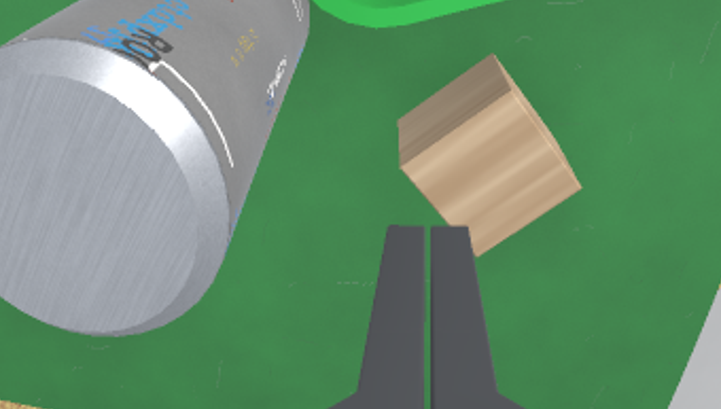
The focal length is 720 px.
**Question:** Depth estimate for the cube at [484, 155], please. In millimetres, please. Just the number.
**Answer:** 202

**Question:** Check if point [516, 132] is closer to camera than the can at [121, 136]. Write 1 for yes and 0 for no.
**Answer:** 0

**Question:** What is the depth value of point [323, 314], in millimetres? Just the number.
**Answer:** 278

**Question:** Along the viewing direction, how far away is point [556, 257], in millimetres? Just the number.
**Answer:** 263

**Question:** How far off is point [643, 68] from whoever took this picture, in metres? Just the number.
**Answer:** 0.227

